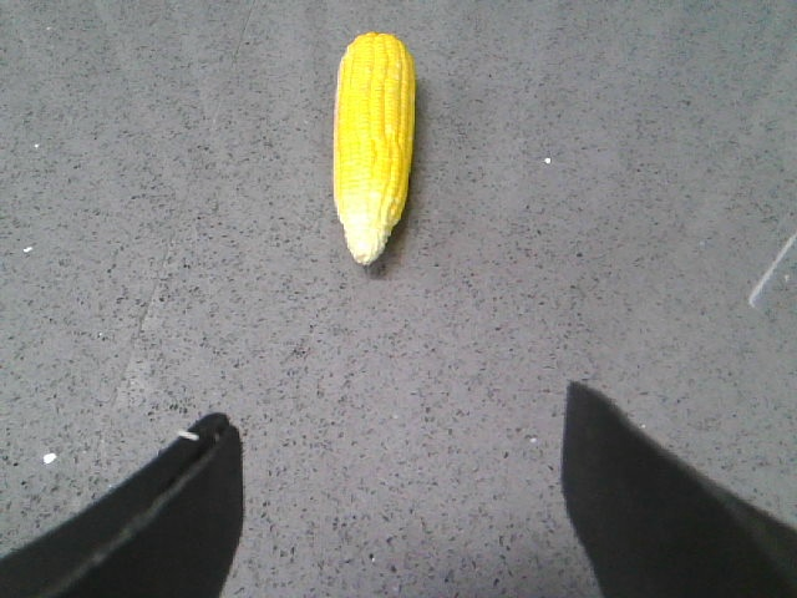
[request] Quick check: width of the corn? [inches] Reply in plain English.
[reply] My estimate is 1.8 inches.
